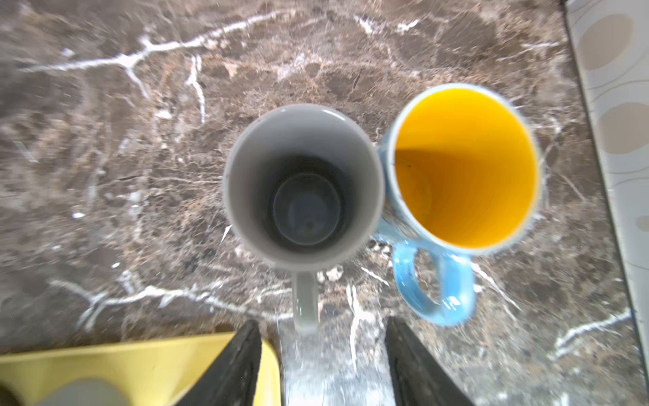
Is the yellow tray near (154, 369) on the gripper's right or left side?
left
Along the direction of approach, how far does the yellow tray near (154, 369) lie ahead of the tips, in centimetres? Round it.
5 centimetres along the approach axis.
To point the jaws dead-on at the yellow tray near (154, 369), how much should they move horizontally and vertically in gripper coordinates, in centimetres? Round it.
The gripper should go 14 centimetres left and 12 centimetres down.
